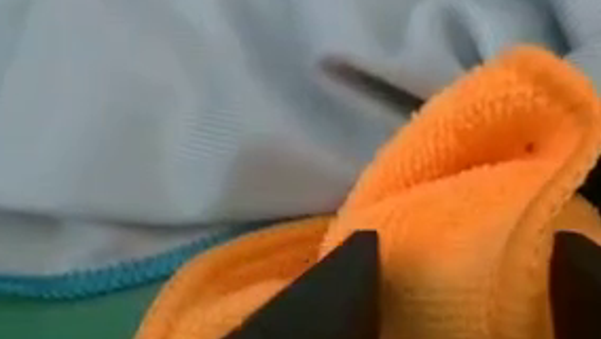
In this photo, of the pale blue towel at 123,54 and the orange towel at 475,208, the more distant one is the pale blue towel.
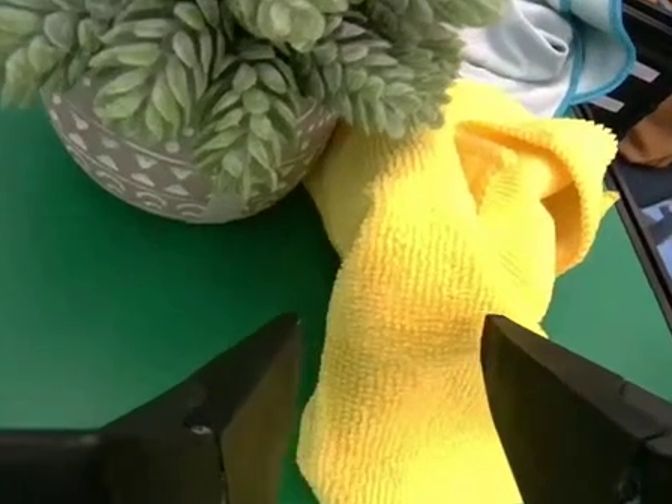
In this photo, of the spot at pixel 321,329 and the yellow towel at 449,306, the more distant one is the spot at pixel 321,329.
